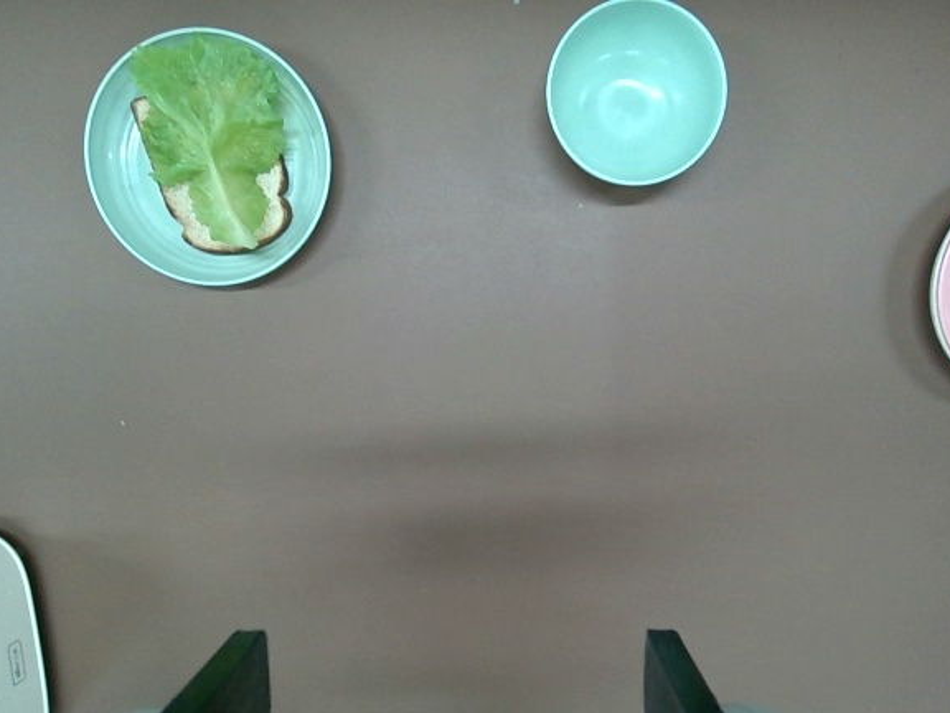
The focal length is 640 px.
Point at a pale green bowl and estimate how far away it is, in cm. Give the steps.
Position in the image: (637, 75)
Endpoints: (546, 93), (726, 93)
Apparent size = 726 - 546 = 180 px
Actual size: about 13.5 cm
Distance = focal length * actual size / apparent size = 640 * 13.5 / 180 = 48.0 cm
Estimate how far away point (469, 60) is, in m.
0.52
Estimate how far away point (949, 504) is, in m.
0.57
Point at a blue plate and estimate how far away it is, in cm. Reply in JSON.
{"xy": [127, 198], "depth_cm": 53.2}
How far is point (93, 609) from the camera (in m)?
0.60
